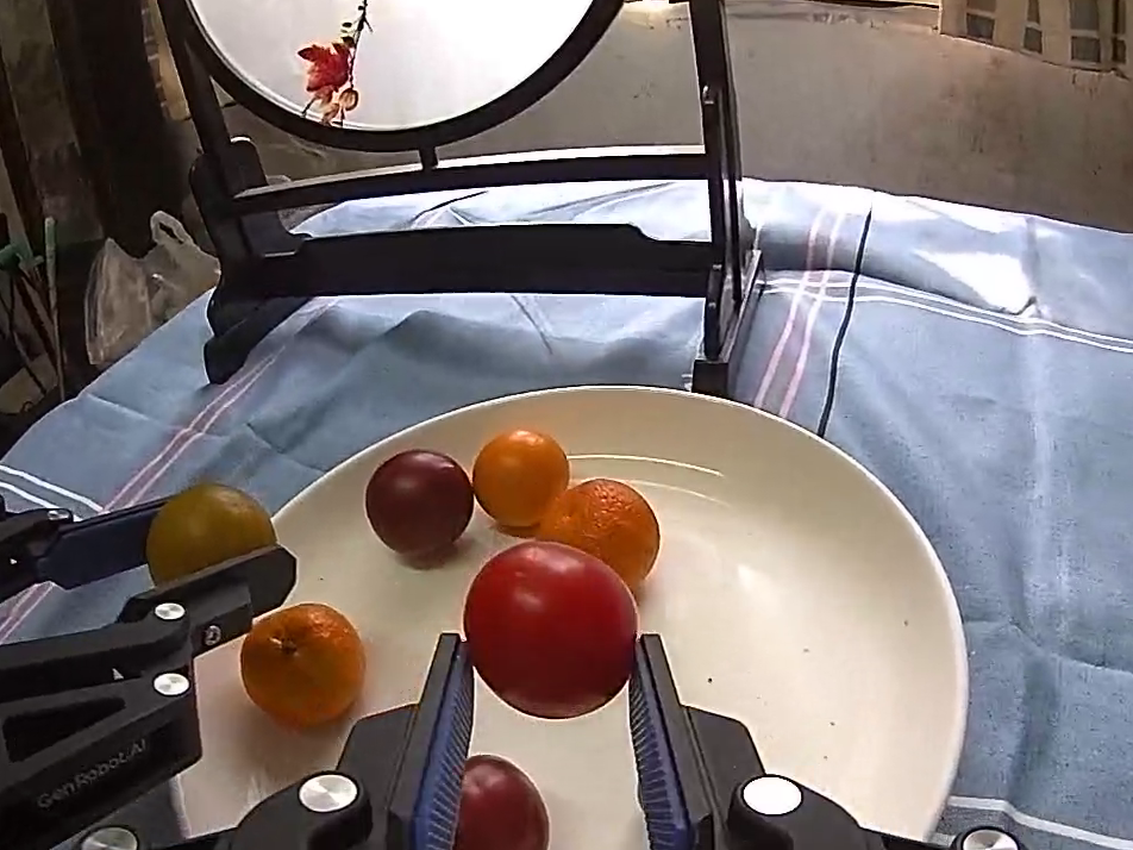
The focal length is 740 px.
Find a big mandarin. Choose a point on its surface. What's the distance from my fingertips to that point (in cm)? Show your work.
Where the fingertips would meet: at (558, 673), depth ~ 12.9 cm
Big mandarin: at (603, 517), depth ~ 24.3 cm
Forward = object depth - fingertip depth = 24.3 - 12.9 = 11.4 cm
Right of the fingertips ~ 1.6 cm
Down from the fingertips ~ -2.1 cm
Straight-line distance = sqrt(forward**2 + right**2 + down**2) = sqrt(11.4**2 + 1.6**2 + (-2.1)**2) = 11.7 cm
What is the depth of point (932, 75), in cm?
78.0
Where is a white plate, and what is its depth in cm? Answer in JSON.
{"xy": [801, 608], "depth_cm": 23.8}
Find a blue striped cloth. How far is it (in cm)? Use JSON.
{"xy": [1119, 593], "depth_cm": 21.6}
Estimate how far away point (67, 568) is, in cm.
17.0
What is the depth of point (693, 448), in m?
0.292
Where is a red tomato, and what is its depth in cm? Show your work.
Pixel: (550, 619)
Edge pixels: (551, 543), (551, 717)
Size in pixels = 717 - 543 = 174 px
True size ~ 2.8 cm
Distance from the camera = focal length * true size / size in pixels = 740 * 2.8 / 174 = 11.9 cm
